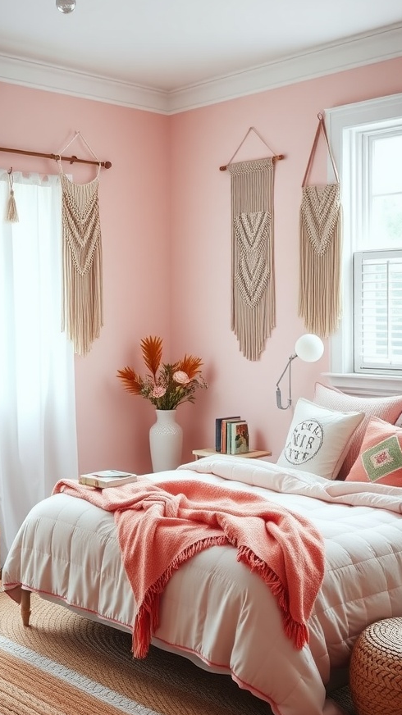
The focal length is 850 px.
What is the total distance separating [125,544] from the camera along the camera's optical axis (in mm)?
3135

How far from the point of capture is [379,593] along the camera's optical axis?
2.95m

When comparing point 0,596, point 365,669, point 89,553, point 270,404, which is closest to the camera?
point 365,669

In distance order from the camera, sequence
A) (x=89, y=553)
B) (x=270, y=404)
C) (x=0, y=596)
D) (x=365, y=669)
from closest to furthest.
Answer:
1. (x=365, y=669)
2. (x=89, y=553)
3. (x=0, y=596)
4. (x=270, y=404)

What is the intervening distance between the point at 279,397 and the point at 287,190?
3.94 ft

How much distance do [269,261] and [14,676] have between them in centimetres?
277

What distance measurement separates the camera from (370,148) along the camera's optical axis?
15.1 feet

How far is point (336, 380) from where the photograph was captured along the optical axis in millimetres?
4643

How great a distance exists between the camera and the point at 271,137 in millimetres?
4983

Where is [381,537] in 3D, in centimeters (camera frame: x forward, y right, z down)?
(309, 66, 66)

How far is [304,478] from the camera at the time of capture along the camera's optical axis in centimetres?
382

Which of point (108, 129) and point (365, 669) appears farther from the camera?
point (108, 129)

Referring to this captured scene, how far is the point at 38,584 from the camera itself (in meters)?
3.52

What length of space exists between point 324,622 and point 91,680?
0.95m

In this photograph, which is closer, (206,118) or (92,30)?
(92,30)

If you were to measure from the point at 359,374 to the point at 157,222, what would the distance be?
6.04ft

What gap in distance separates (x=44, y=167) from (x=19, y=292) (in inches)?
30.2

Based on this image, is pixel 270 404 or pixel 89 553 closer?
pixel 89 553

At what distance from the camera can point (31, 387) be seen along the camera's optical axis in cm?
484

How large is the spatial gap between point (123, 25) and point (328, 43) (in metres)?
1.13

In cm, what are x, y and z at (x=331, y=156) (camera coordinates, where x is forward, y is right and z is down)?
(464, 72, -111)

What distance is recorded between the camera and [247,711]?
2.88 metres

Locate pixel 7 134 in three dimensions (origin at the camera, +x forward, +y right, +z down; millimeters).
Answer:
(4749, -1089, -1255)
